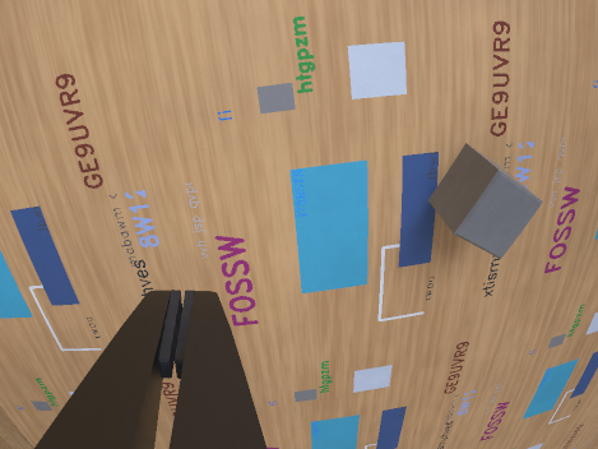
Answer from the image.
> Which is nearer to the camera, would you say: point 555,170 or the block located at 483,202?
That would be the block located at 483,202.
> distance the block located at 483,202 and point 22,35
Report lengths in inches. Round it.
Looks like 9 in.
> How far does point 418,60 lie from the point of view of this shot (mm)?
The camera is 199 mm from point 418,60.
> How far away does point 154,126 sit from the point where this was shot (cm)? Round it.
Around 20 cm.
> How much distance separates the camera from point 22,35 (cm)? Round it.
Looks like 17 cm.
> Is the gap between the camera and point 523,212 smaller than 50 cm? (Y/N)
Y
